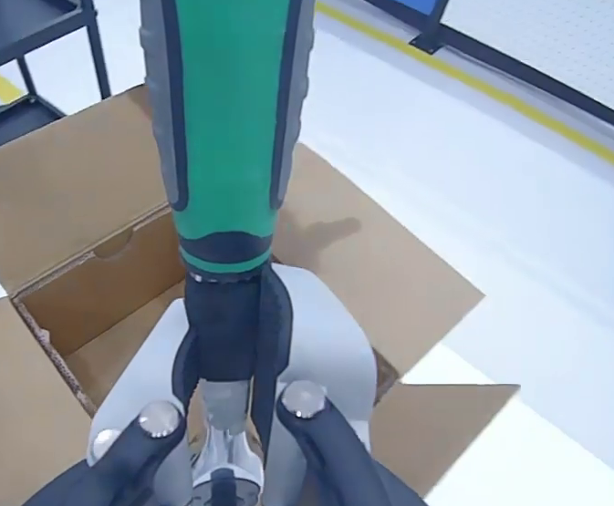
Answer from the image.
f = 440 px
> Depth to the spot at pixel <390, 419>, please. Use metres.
About 0.340 m.
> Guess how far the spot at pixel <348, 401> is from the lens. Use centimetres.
About 9.0 cm.
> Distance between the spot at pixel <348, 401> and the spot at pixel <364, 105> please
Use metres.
About 1.977 m.
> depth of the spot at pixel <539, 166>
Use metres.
About 1.901 m.
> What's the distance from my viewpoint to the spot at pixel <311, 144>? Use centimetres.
About 174.1 cm.
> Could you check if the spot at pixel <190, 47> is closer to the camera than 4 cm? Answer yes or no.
No.
